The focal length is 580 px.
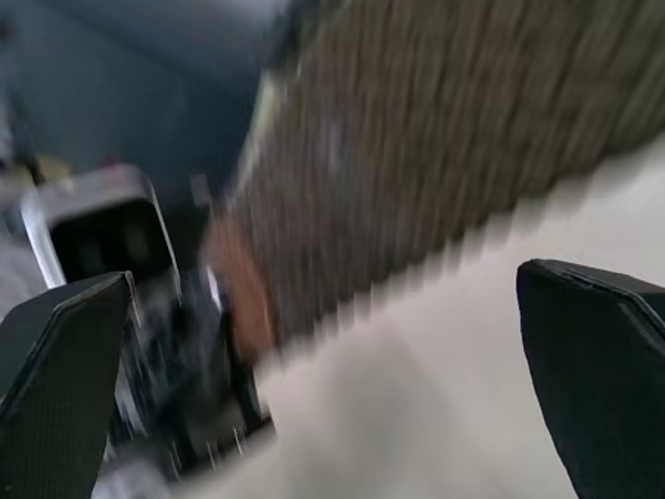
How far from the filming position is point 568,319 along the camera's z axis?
0.283 ft

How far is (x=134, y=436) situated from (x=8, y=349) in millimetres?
111

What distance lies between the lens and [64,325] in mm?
71

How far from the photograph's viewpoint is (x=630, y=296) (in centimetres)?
7.5

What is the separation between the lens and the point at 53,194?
0.198m

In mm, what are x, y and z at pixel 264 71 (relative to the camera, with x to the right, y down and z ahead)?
(-77, -196, 627)

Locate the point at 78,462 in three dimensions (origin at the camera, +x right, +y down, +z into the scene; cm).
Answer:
(-3.4, 2.8, 7.3)

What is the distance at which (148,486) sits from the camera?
173 mm

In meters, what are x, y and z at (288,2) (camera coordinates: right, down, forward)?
(-0.049, -0.263, 0.608)

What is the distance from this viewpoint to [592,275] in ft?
0.278

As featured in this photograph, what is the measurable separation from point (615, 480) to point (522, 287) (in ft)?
0.111

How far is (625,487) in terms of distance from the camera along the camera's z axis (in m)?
0.073

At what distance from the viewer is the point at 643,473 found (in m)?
0.069

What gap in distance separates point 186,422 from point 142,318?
36 mm

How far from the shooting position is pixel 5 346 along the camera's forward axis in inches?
2.64

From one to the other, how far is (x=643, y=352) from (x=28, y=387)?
0.072 meters
